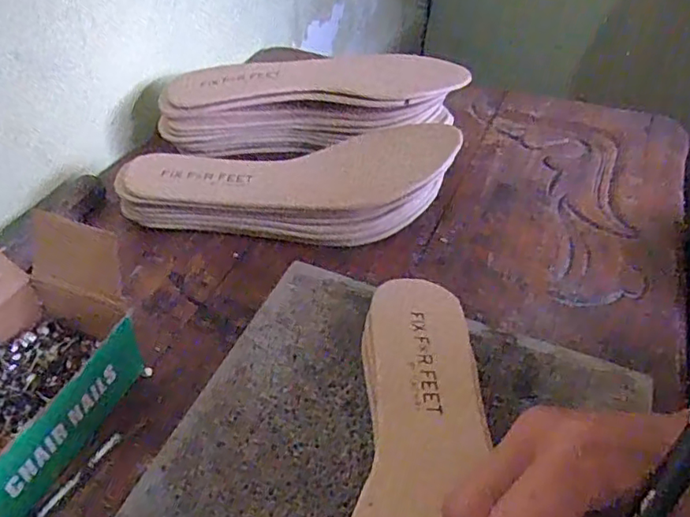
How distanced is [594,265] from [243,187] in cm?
25.6

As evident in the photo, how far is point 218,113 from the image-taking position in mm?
460

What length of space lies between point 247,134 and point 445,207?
0.576ft

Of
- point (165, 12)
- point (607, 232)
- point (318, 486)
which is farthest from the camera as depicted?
point (165, 12)

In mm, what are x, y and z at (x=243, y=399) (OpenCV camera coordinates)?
(-54, 75, 302)

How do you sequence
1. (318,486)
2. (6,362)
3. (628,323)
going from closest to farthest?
(318,486) < (6,362) < (628,323)

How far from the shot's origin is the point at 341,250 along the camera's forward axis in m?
0.413

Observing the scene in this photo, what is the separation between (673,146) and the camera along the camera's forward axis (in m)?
0.531

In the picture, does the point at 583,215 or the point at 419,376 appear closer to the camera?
the point at 419,376

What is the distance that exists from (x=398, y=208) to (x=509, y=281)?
90 mm

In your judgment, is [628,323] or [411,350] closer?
[411,350]

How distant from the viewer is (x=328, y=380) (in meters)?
0.314

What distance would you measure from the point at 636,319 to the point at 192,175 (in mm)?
315

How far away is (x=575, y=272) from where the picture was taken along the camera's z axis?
41.0cm

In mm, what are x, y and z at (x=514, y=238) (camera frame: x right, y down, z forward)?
(126, -15, 432)

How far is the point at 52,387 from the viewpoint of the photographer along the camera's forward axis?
0.299 metres

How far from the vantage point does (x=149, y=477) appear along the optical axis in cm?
26.7

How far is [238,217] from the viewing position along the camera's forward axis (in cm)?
40.3

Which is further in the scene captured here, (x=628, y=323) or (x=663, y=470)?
(x=628, y=323)

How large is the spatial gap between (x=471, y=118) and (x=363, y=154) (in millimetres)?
188

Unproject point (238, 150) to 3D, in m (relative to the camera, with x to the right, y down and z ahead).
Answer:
(-0.092, -0.093, 0.490)

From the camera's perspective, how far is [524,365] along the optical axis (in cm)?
32.6

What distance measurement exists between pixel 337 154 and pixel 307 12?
1.329 feet
